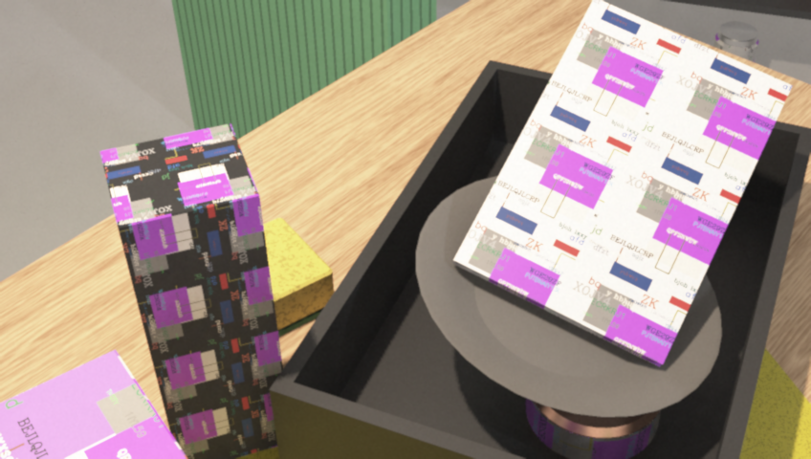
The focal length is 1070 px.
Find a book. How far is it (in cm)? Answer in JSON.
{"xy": [624, 180], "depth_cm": 69.6}
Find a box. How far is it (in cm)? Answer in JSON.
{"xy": [201, 286], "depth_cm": 57.6}
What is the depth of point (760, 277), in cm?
78.9
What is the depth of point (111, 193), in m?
0.553
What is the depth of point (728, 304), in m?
0.769
